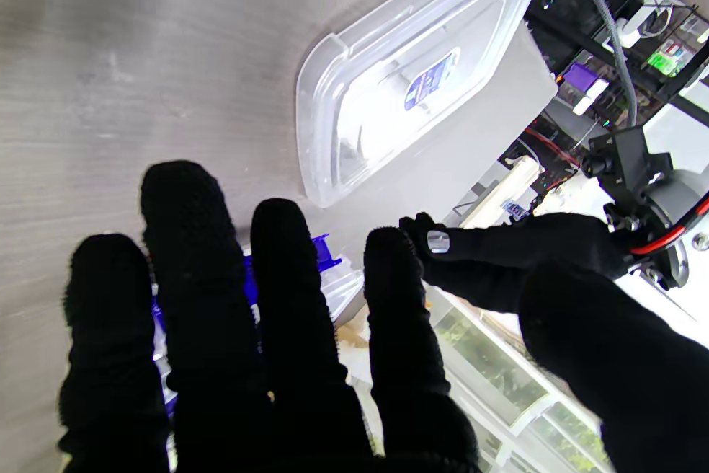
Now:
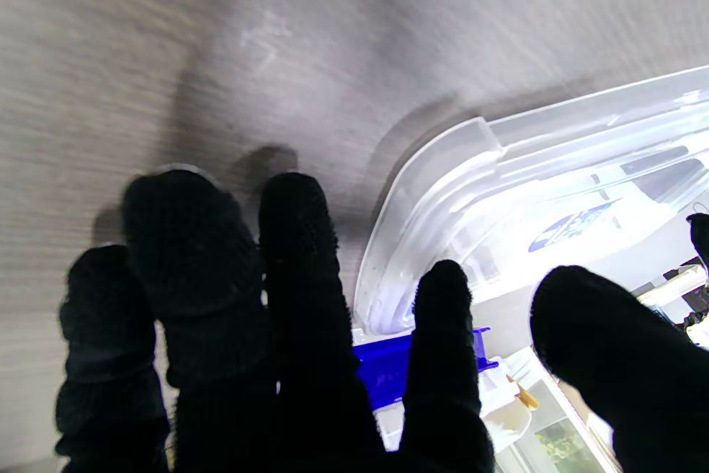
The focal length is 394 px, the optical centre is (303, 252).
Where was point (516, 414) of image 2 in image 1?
hidden
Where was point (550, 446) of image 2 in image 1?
[447, 334]
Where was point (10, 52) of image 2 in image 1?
out of view
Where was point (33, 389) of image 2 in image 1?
out of view
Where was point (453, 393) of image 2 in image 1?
on the gripper
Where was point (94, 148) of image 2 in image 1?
out of view
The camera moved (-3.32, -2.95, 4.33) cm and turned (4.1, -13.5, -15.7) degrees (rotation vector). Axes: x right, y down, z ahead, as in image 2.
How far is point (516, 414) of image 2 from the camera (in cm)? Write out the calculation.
In image 1: hidden, so can't triangulate
Depth by eye ≈ 104.8 cm
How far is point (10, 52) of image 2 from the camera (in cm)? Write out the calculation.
In image 1: out of view, so can't triangulate
Depth by eye ≈ 5.6 cm
